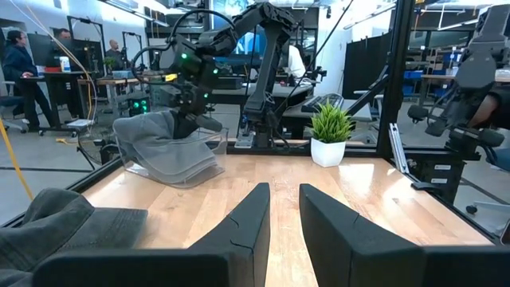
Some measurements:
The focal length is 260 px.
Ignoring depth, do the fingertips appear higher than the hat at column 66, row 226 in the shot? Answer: yes
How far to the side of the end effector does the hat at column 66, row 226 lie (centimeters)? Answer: left: 26.6 cm
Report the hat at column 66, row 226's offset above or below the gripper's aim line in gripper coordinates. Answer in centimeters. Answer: down: 16.2 cm
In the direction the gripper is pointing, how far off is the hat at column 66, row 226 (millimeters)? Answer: around 187 mm
